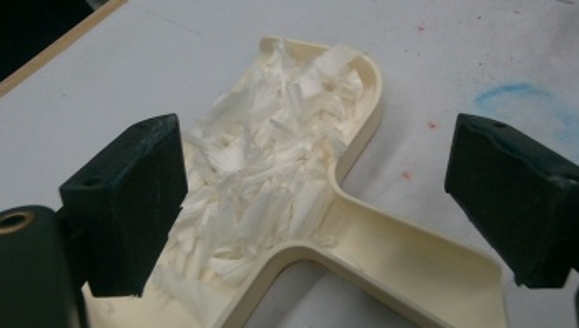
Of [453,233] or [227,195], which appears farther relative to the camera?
[227,195]

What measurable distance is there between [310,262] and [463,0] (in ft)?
0.567

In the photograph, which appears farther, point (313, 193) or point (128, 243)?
point (313, 193)

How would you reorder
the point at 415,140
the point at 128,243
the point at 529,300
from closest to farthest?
the point at 128,243 → the point at 529,300 → the point at 415,140

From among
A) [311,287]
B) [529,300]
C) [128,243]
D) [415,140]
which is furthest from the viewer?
[415,140]

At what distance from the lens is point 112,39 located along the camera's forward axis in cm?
33.7

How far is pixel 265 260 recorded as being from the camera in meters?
0.150

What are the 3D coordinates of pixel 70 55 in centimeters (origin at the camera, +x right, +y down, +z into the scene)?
(-21.1, -10.5, 34.8)

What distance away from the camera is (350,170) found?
0.165m

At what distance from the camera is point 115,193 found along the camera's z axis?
7.0 centimetres

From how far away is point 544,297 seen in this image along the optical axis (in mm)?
113

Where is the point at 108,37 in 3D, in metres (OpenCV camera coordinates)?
(-0.171, -0.120, 0.342)

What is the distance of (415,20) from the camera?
20.9cm

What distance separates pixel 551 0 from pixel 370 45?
0.309 ft

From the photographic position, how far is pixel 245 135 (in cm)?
16.9

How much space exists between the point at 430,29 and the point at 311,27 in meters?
0.077

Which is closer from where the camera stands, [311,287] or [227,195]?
[311,287]

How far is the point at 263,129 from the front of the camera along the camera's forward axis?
167mm

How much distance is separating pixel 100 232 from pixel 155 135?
0.094 ft

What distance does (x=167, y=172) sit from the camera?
0.308ft

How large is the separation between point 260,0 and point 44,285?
274 mm

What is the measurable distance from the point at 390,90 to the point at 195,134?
105 mm

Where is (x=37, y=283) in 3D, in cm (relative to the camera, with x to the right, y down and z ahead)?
(-3.8, 1.8, 5.5)
